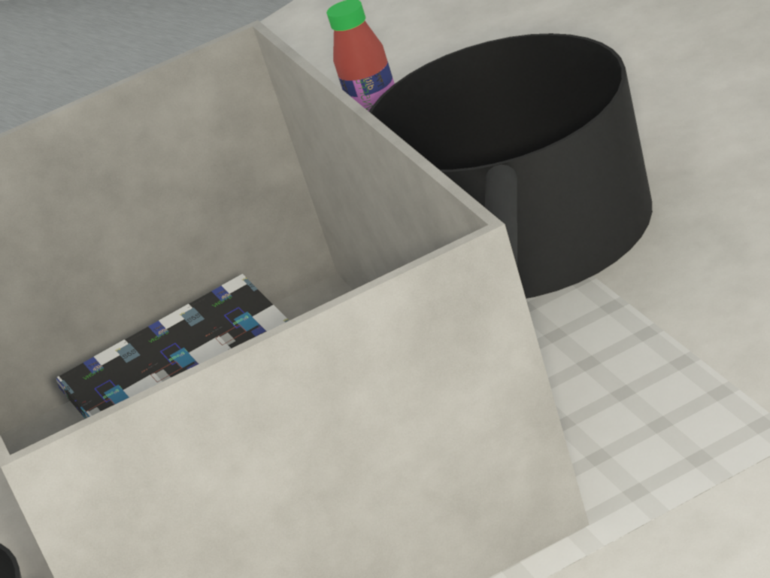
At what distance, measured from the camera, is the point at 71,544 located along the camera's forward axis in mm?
1020

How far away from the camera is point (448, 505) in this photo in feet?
3.65

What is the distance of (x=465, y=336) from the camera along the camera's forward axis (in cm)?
106.8

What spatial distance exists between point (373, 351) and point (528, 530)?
0.17m

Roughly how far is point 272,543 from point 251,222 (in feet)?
1.36

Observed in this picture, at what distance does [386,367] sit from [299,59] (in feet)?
1.06

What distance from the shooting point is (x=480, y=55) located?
1.50 metres

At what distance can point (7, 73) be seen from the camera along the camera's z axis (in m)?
4.45

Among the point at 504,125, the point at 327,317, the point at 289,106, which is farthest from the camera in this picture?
the point at 504,125

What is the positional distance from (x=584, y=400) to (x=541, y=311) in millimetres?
118

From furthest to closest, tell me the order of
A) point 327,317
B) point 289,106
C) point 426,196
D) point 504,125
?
point 504,125 → point 289,106 → point 426,196 → point 327,317

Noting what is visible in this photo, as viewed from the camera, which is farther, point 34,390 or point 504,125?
point 504,125

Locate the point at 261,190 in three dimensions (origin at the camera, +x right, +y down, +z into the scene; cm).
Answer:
(-9.3, -7.3, 143.0)

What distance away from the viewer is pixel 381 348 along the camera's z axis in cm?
104.9

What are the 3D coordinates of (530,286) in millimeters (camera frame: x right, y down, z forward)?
(105, -2, 1382)

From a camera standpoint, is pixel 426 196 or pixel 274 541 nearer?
pixel 274 541

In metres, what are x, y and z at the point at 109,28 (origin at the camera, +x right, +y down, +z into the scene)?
(-0.651, -0.616, 4.510)

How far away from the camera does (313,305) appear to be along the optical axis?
145.5 centimetres

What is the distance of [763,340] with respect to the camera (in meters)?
1.27

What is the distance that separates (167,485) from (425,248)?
0.850ft

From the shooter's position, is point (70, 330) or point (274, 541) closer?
point (274, 541)

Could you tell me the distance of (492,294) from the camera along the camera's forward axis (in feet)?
3.49

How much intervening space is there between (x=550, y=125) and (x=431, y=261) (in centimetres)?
50.6
